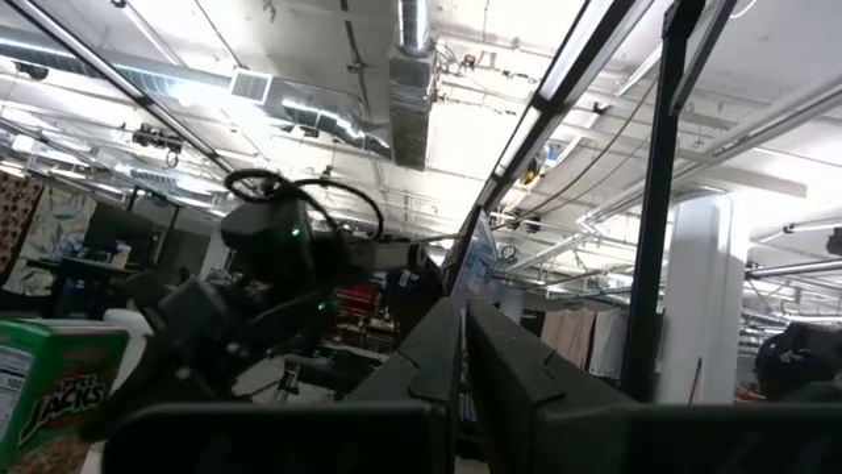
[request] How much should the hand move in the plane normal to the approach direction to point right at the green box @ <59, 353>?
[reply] Left 276 mm, down 126 mm
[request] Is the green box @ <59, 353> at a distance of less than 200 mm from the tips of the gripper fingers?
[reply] No
